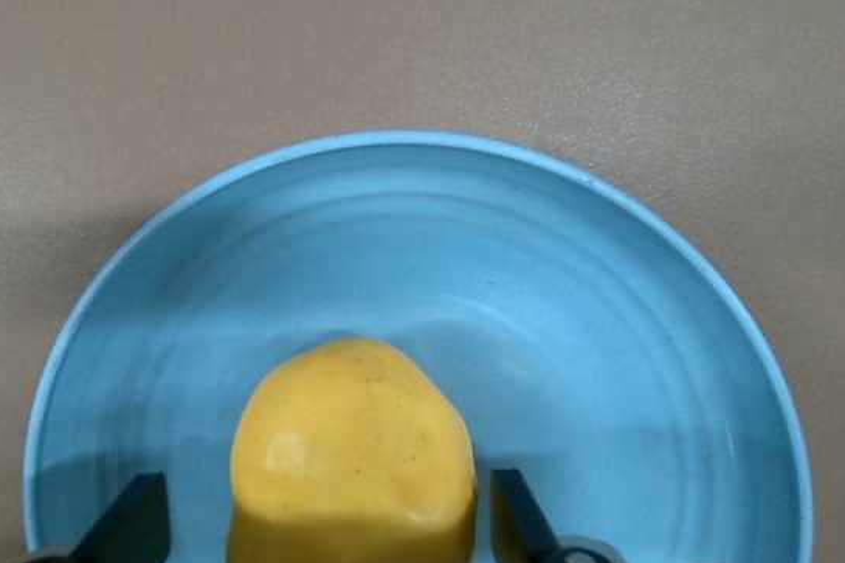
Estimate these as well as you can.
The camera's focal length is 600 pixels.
1. With a reach of 40mm from the fingertips, would the gripper be unable to touch the light-blue plate seen at (599, 317) without moving the arm?
yep
2. Work out the camera-relative left/right, up/down and forward/back move that takes the light-blue plate seen at (599, 317) to the spot where the potato seen at (352, 497) is. Report lengths in millimeters. Roughly is fine.
63mm to the left, 34mm down, 33mm back
